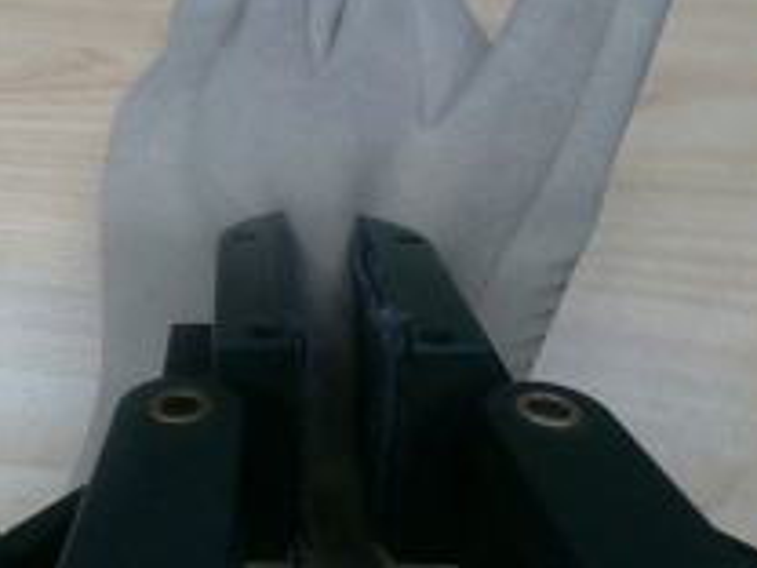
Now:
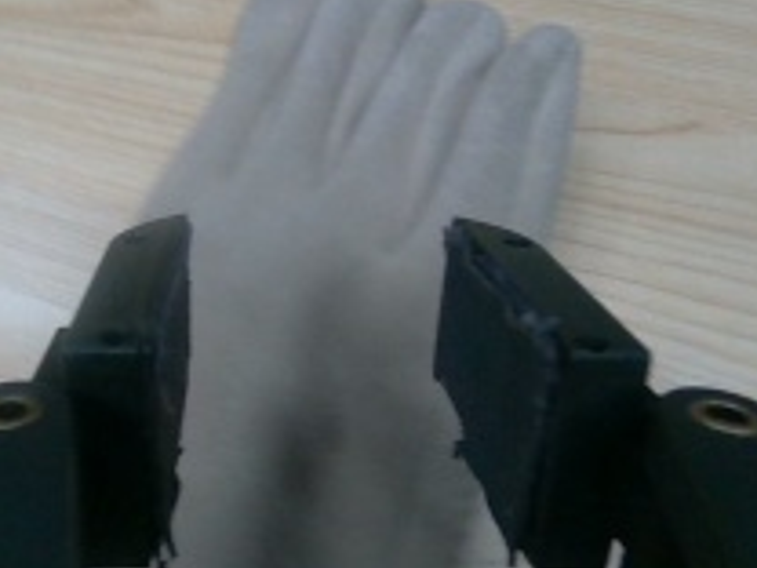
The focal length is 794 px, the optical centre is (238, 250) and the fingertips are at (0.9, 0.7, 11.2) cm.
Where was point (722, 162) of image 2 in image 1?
[684, 130]
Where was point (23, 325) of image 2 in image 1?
[64, 407]
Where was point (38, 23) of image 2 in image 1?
out of view
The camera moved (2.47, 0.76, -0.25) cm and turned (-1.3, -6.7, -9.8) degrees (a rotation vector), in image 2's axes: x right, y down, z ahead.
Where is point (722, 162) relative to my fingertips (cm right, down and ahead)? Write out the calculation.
Match in image 1: (684, 130)
Lens distortion: small
With the camera's turn undone = (684, 130) rotated by (1.3, 6.7, 9.8) degrees = (834, 194)
Parallax in x = 834 - 722 = 112 px
Pixels from centre = 834 - 238 = 596 px
Depth = (focal length × move right - pixels from centre × move ahead) / parallax = (794 × 2.47 - 596 × (-0.25)) / 112 = (1961.18 - (-149)) / 112 = 2110.18 / 112 = 18.8 cm
Right of the camera = (x - centre x) × depth / focal length = (722 - 238) × 18.8 / 794 = 11.5 cm
Down from the camera = (y - centre y) × depth / focal length = (162 - 250) × 18.8 / 794 = -2.1 cm
Offset = (right, down, depth) - fingertips = (11.5, -2.1, 18.8) - (0.9, 0.7, 11.2) = (10.6, -2.8, 7.6) cm
Between the fingers? no
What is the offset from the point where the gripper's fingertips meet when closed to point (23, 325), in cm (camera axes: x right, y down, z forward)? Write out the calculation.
Match in image 1: (64, 407)
Lens distortion: small
With the camera's turn undone = (64, 407) rotated by (1.3, 6.7, 9.8) degrees = (137, 362)
Parallax in x = 137 - 23 = 114 px
Pixels from centre = 137 - 238 = -101 px
Depth = (focal length × move right - pixels from centre × move ahead) / parallax = (794 × 2.47 - (-101) × (-0.25)) / 114 = (1961.18 - 25.25) / 114 = 1935.93 / 114 = 17.0 cm
Right of the camera = (x - centre x) × depth / focal length = (23 - 238) × 17.0 / 794 = -4.6 cm
Down from the camera = (y - centre y) × depth / focal length = (325 - 250) × 17.0 / 794 = 1.6 cm
Offset = (right, down, depth) - fingertips = (-4.6, 1.6, 17.0) - (0.9, 0.7, 11.2) = (-5.5, 0.9, 5.8) cm
Between the fingers? no
